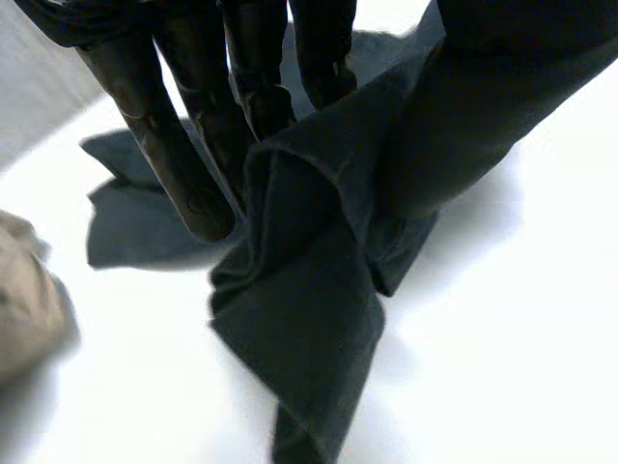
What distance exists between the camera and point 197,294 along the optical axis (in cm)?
27.7

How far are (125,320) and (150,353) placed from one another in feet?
0.142

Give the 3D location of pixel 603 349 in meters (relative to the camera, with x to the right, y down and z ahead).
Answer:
(0.149, 0.058, 0.190)

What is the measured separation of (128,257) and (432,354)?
10.16 inches

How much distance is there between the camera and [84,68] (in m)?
0.642

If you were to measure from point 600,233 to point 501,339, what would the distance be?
92 millimetres

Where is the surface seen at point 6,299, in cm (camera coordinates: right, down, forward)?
(-20.1, 4.2, 24.8)

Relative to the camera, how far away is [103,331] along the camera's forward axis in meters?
0.284

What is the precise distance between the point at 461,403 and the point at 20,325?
10.71 inches

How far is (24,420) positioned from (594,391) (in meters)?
0.341

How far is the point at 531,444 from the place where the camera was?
17.6 cm

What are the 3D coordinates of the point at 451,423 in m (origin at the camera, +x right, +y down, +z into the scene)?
(0.071, 0.094, 0.188)

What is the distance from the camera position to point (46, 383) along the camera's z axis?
26.7cm

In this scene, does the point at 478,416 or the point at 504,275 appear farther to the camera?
the point at 504,275

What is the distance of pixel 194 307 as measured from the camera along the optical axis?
0.270m

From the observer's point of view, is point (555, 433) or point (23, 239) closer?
point (555, 433)

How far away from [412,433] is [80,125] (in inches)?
26.12

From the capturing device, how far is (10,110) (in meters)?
0.589

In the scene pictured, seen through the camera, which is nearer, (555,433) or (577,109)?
(555,433)

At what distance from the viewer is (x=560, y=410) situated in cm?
18.3

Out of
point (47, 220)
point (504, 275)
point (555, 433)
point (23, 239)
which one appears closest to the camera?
point (555, 433)

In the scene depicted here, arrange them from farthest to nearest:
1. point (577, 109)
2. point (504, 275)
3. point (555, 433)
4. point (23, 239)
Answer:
point (23, 239) > point (577, 109) > point (504, 275) > point (555, 433)

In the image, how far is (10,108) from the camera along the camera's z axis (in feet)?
1.930
